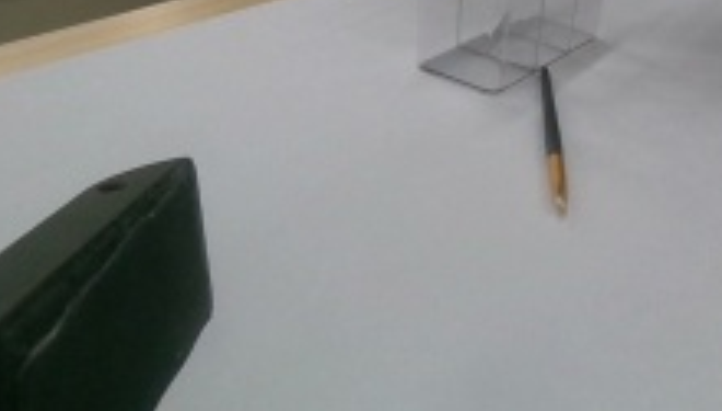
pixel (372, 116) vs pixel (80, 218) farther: pixel (372, 116)
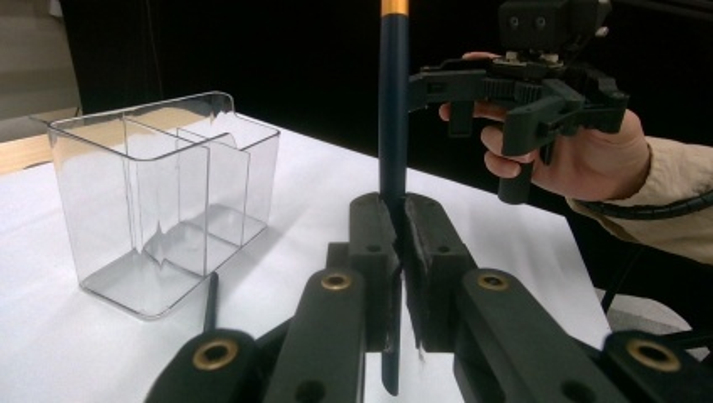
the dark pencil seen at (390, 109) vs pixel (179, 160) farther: pixel (179, 160)
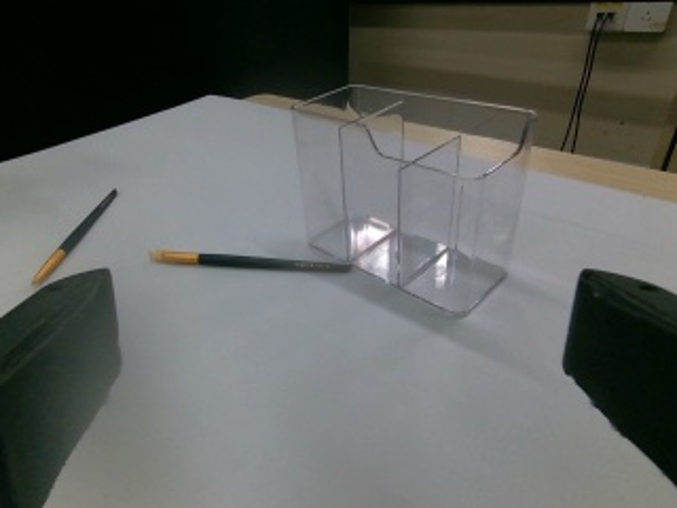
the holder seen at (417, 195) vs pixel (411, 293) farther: pixel (411, 293)
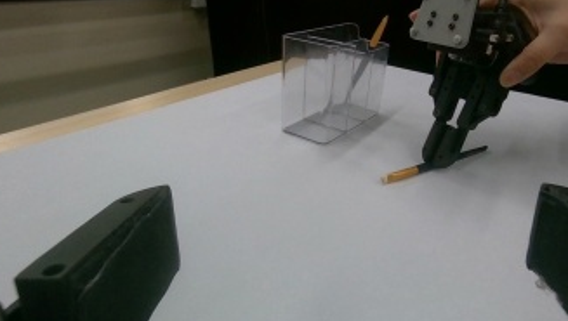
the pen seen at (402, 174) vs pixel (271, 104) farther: pixel (271, 104)
